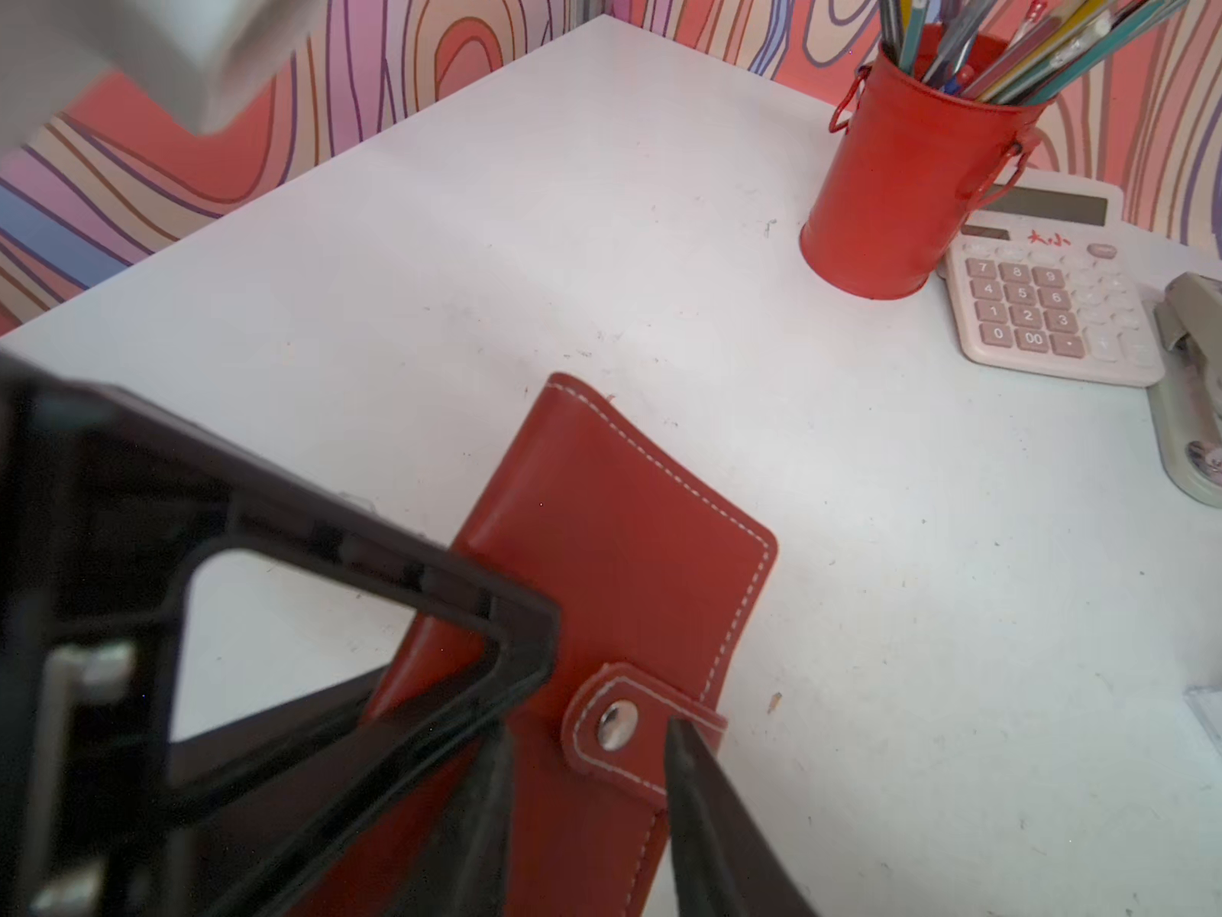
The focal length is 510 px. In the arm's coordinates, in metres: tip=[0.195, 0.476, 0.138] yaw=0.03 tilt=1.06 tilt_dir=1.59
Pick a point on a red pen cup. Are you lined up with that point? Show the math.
Red pen cup: at (926, 150)
Spot straight below the gripper: (575, 755)
Error right in the image: about 0.190 m
Error up in the image: about 0.271 m
Image right, in the arm's axes = (cos(yaw), sin(yaw)) = (cos(0.03), sin(0.03)) = (1.000, 0.030)
Image up, in the arm's axes = (-sin(yaw), cos(yaw)) = (-0.030, 1.000)
Move = error right * image right + error up * image up = 0.190 * (1.000, 0.030) + 0.271 * (-0.030, 1.000) = (0.182, 0.277) m
Target = tip + move = (0.195, 0.476) + (0.182, 0.277) = (0.377, 0.753) m
Length of the move = sqrt(0.182^2 + 0.277^2) = 0.331 m
Lined up (within 0.02 m)? 0.331 >= 0.02, so no
